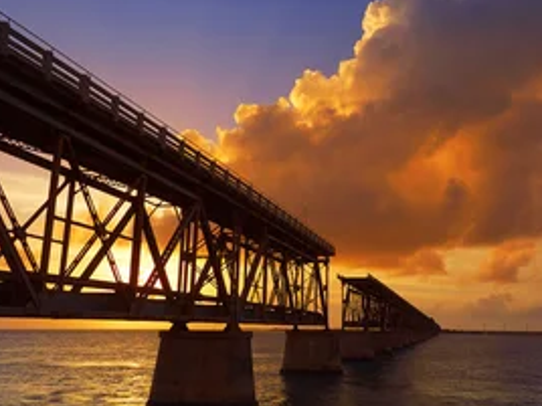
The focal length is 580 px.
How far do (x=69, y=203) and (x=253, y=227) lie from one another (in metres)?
24.9

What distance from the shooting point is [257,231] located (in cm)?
4599

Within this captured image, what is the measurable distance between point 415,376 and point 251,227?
40100mm

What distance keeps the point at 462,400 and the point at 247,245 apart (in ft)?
75.9

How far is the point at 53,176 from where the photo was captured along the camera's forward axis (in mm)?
20188

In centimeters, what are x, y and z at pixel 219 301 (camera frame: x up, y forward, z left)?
(-615, 3627, 307)

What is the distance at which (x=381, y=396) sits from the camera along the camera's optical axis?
4938cm

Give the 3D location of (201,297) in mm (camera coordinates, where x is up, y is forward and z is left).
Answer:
(-5391, 33224, 3836)

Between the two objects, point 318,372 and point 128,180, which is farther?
point 318,372

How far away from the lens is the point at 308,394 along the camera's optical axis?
4969 cm

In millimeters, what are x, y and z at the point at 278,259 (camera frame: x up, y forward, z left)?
(-5380, 55017, -831)

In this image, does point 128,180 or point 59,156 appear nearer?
point 59,156

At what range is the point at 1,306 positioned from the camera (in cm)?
1794

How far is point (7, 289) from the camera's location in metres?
18.6

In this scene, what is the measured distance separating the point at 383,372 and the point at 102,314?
2434 inches

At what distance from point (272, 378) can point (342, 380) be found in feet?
26.8

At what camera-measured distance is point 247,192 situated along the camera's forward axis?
38940mm

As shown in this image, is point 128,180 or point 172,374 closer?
point 128,180

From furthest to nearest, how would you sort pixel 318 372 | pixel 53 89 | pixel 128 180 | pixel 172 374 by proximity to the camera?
pixel 318 372 → pixel 172 374 → pixel 128 180 → pixel 53 89

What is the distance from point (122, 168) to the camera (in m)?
26.3

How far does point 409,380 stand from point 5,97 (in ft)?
194

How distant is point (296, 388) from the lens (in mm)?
54413

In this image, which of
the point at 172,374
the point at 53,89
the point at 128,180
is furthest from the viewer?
the point at 172,374
